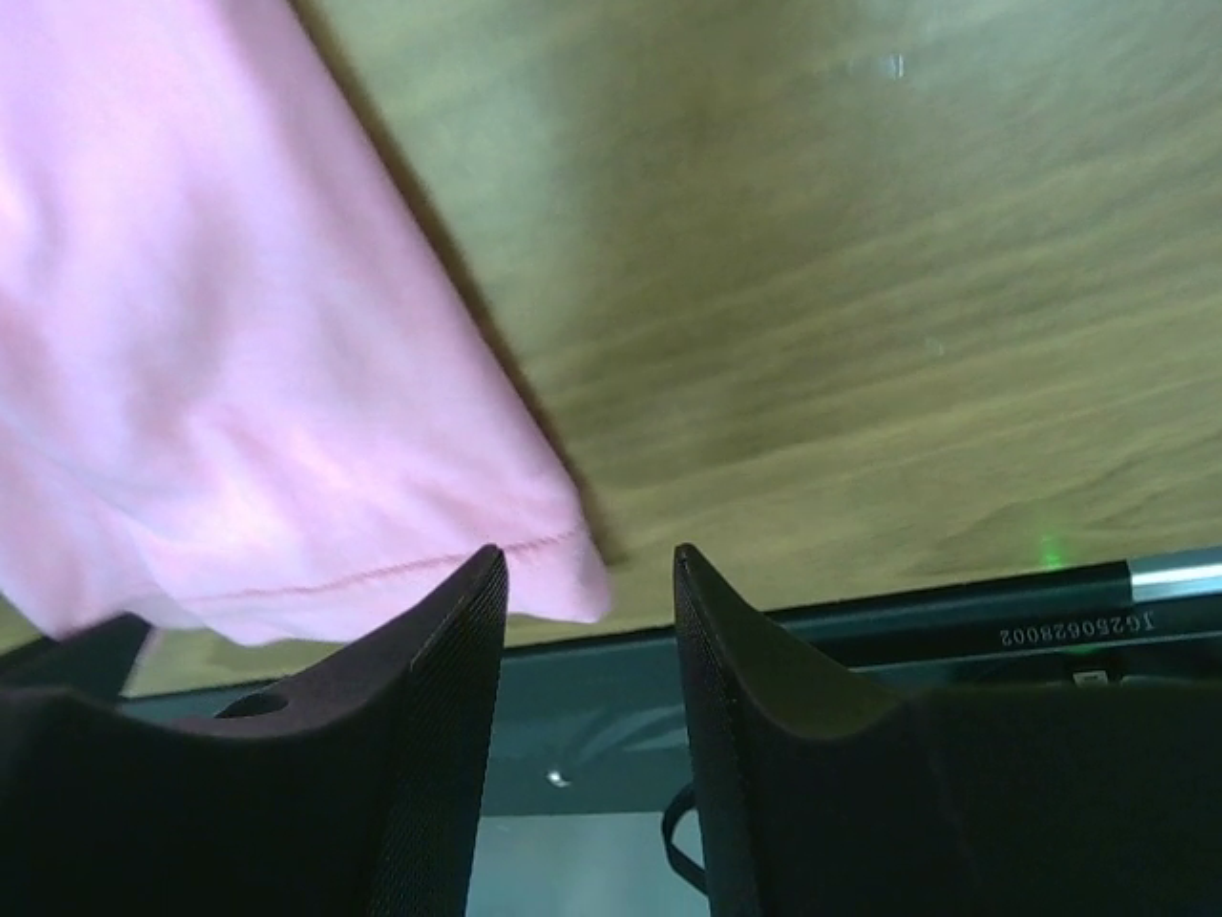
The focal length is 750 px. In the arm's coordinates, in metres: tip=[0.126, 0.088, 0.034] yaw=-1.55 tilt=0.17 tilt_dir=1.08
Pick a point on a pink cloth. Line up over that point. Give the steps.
Pink cloth: at (264, 428)
Spot straight below the gripper: (606, 467)
Offset right in the image: about -0.075 m
Offset up in the image: about 0.010 m
Image right, in the arm's axes = (cos(yaw), sin(yaw)) = (cos(-1.55), sin(-1.55)) = (0.021, -1.000)
Image up, in the arm's axes = (-sin(yaw), cos(yaw)) = (1.000, 0.021)
Move = offset right * image right + offset up * image up = -0.075 * (0.021, -1.000) + 0.010 * (1.000, 0.021) = (0.008, 0.075) m
Target = tip + move = (0.126, 0.088) + (0.008, 0.075) = (0.134, 0.163) m
Length of the move = sqrt(0.008^2 + 0.075^2) = 0.075 m
Already lined up (within 0.02 m)? 0.075 >= 0.02, so no
